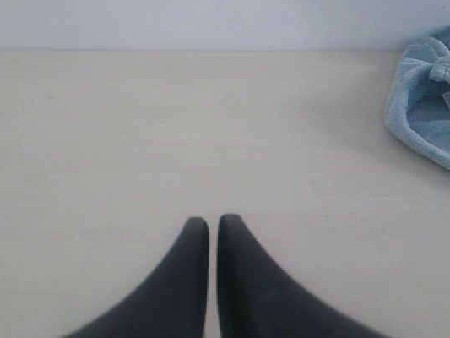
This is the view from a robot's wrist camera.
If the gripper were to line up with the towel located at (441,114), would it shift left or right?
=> Right.
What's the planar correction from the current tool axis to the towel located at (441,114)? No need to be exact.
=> 25 cm right / 5 cm down.
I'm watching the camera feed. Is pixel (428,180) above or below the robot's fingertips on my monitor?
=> Above.
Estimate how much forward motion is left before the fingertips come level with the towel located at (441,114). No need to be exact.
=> 35 cm.
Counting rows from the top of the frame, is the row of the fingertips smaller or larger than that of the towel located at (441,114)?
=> Larger.
